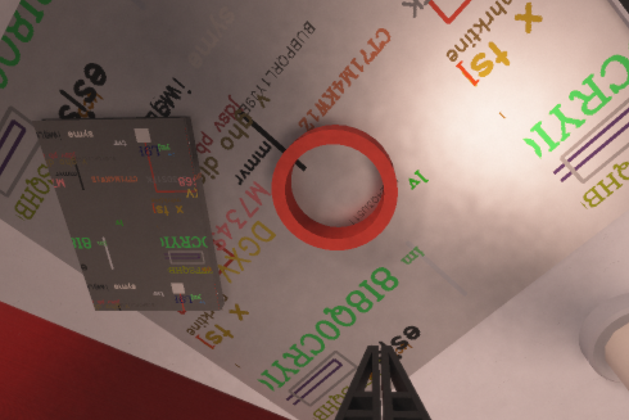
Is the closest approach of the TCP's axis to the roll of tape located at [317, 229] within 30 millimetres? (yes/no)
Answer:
No.
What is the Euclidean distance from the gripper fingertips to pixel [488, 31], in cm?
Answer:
24.5 centimetres.
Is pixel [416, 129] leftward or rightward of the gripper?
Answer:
Right.
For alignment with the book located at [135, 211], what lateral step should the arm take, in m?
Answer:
0.197 metres left.
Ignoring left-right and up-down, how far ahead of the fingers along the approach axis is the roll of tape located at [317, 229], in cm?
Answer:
19.6 centimetres.
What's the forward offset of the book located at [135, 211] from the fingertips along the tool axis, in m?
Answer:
0.200 metres.
